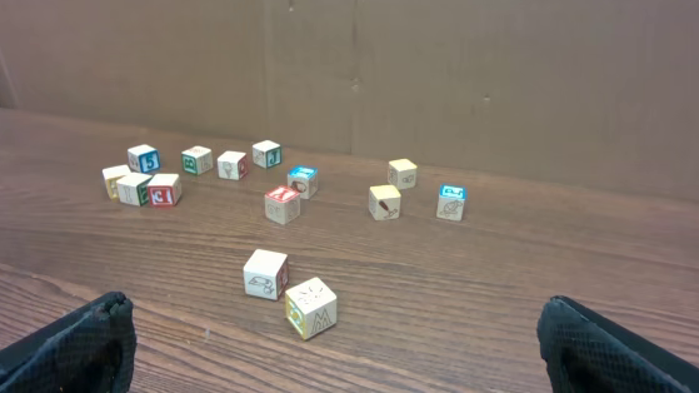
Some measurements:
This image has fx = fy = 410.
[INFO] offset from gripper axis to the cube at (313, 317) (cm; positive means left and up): 2.7, -16.4
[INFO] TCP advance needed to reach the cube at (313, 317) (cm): 16.3
